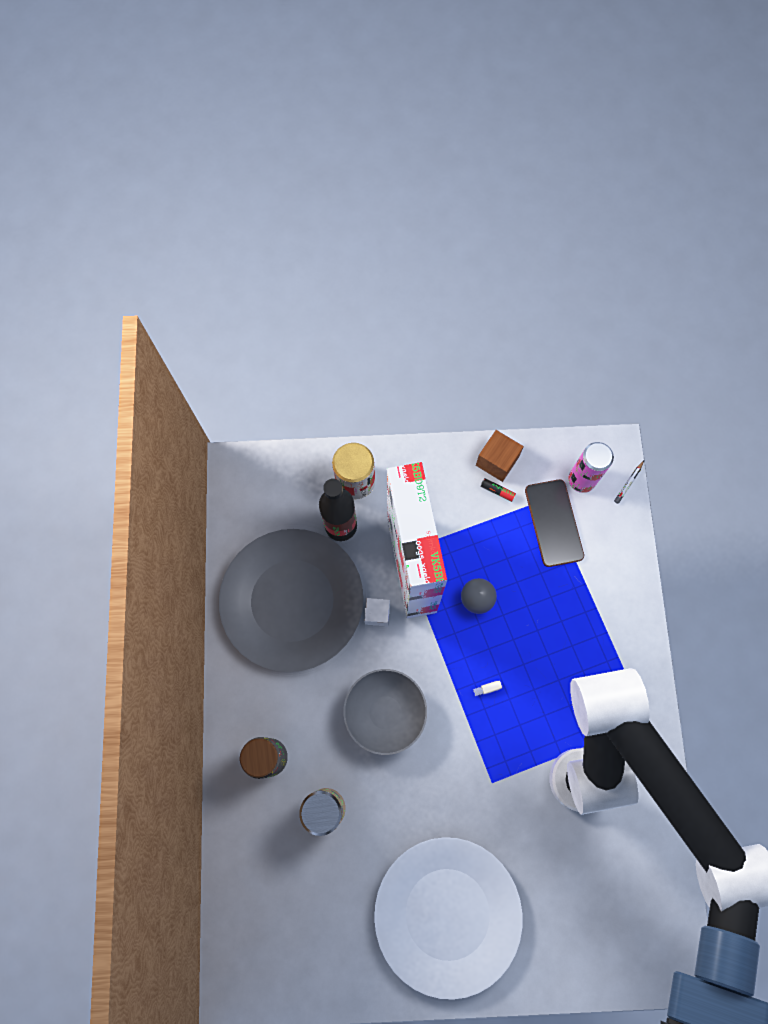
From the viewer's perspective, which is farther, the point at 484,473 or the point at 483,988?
the point at 484,473

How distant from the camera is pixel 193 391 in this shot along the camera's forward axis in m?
2.418

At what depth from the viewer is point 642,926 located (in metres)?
1.366

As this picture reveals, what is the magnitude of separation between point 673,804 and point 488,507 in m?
0.625

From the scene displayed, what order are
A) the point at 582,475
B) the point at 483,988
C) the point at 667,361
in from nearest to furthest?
the point at 483,988 < the point at 582,475 < the point at 667,361

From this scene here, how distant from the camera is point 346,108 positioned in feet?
8.813

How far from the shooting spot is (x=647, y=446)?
7.746ft

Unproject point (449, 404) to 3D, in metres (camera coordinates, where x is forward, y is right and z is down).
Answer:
(2.401, 0.187, -0.307)

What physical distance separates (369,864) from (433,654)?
0.363 meters

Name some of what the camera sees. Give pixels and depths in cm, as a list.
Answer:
- plate (291, 600): 151.5 cm
- bowl (385, 711): 146.0 cm

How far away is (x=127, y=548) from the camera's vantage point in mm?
1071

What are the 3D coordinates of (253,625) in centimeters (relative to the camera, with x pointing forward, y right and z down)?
(150.1, -23.3, 20.2)

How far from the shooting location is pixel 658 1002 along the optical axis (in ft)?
4.383

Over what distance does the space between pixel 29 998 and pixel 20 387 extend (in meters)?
1.584

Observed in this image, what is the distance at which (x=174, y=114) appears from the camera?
105.71 inches

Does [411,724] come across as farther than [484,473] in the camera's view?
No

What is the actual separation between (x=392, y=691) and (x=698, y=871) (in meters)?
0.549

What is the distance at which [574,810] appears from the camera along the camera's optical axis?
138.6 centimetres
